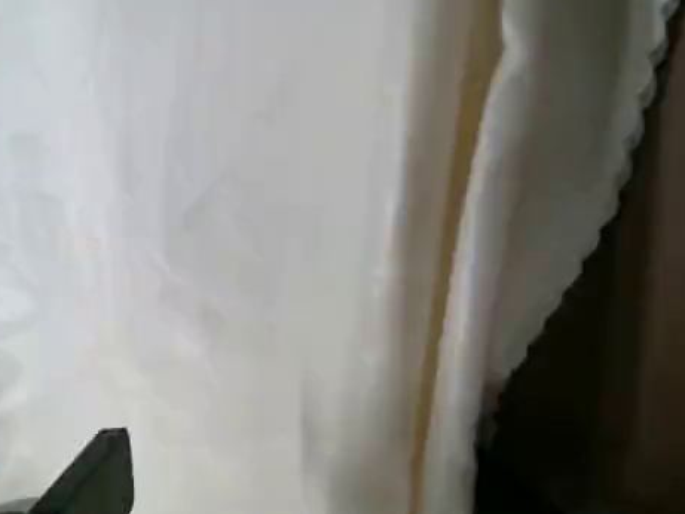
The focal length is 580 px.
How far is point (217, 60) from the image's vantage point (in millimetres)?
170

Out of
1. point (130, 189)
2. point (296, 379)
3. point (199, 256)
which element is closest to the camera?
point (296, 379)

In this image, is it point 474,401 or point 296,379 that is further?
point 296,379

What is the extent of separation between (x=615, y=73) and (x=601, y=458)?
7.4 cm

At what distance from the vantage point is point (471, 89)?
0.375 ft

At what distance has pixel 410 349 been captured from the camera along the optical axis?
14.0 centimetres

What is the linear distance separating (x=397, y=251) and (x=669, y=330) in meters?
0.058

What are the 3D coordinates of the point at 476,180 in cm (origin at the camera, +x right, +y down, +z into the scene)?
(2.7, -1.5, 11.5)

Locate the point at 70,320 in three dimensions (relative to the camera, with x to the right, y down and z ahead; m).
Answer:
(-0.134, 0.031, 0.283)

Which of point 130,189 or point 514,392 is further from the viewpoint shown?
point 130,189

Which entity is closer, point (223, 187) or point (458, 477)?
point (458, 477)

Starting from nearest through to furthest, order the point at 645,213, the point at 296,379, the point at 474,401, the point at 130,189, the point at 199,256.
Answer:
the point at 645,213 → the point at 474,401 → the point at 296,379 → the point at 199,256 → the point at 130,189

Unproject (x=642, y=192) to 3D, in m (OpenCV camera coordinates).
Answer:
(0.053, -0.011, 0.101)

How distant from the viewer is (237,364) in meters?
0.194

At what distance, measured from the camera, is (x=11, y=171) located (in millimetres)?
298

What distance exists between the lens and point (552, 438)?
4.85 inches

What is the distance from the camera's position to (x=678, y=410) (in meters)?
0.104

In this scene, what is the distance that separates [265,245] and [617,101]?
0.345ft

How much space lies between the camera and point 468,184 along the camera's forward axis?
0.385 ft

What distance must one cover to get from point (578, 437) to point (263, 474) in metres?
0.113

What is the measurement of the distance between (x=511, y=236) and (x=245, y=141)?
88 mm

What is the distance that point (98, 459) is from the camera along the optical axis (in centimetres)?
12.4

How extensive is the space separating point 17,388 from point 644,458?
34.8 centimetres
